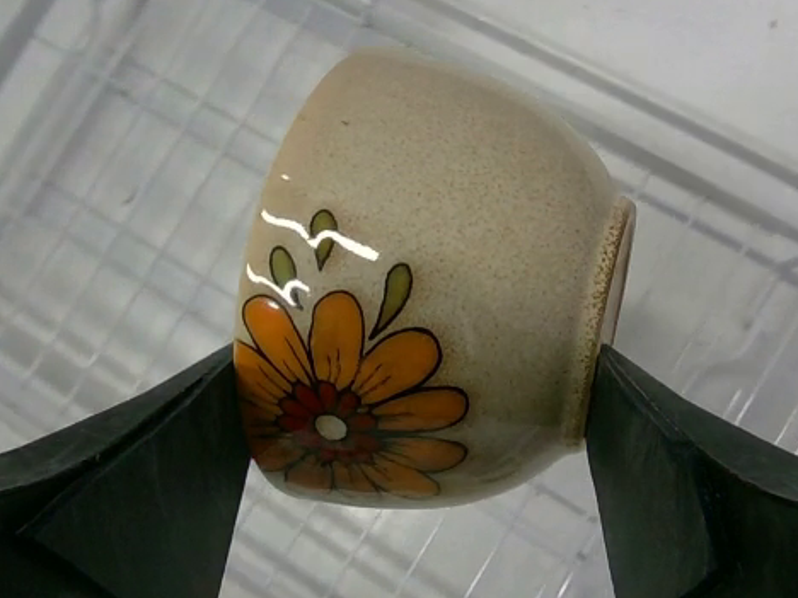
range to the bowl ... 11.9 centimetres
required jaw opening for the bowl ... 6.8 centimetres
